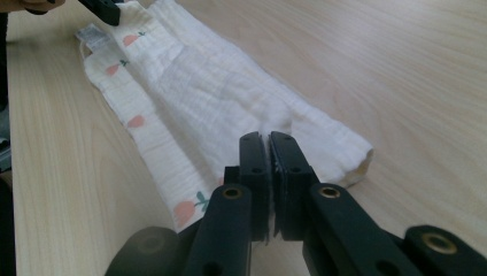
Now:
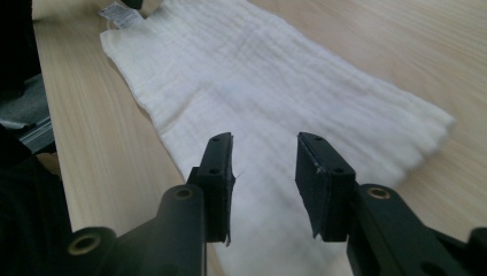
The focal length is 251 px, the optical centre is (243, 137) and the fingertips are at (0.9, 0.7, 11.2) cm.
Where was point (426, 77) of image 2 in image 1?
[361, 105]
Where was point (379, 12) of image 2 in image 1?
[328, 41]
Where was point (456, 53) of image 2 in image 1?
[390, 83]
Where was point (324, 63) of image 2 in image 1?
[269, 90]
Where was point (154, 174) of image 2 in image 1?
[104, 197]
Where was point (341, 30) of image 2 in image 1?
[293, 58]
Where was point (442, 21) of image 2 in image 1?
[382, 52]
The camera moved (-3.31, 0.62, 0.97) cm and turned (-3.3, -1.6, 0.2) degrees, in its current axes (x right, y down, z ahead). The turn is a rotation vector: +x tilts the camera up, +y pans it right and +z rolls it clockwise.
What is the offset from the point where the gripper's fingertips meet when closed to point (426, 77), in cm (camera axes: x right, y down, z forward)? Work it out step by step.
In image 1: (361, 105)
Lens distortion: small
With the camera's turn undone = (361, 105) rotated by (3.3, 1.6, -0.2) degrees = (371, 89)
Shift in x = 371 − 426 = -55 px
Pixels from centre = 371 − 243 = 128 px
Depth = (focal length × move right − pixels from centre × move ahead) ÷ shift = (251 × (-3.31) − 128 × 0.97) ÷ (-55) = (-830.81 − 124.16) ÷ (-55) = -954.97 ÷ (-55) = 17.4 cm
Right of the camera ≈ 12.9 cm
Down from the camera ≈ -4.2 cm
From the fingertips = (right, down, depth) − fingertips = (12.9, -4.2, 17.4) − (0.9, 0.7, 11.2) = (12.0, -4.9, 6.2) cm
Between the fingers? no
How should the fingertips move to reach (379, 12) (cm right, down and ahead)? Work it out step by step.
In image 1: (328, 41)
Lens distortion: small
With the camera's turn undone = (328, 41) rotated by (3.3, 1.6, -0.2) degrees = (338, 23)
Shift in x = 338 − 379 = -41 px
Pixels from centre = 338 − 243 = 95 px
Depth = (focal length × move right − pixels from centre × move ahead) ÷ shift = (251 × (-3.31) − 95 × 0.97) ÷ (-41) = (-830.81 − 92.15) ÷ (-41) = -922.96 ÷ (-41) = 22.5 cm
Right of the camera ≈ 12.4 cm
Down from the camera ≈ -11.4 cm
From the fingertips = (right, down, depth) − fingertips = (12.4, -11.4, 22.5) − (0.9, 0.7, 11.2) = (11.5, -12.1, 11.3) cm
Between the fingers? no
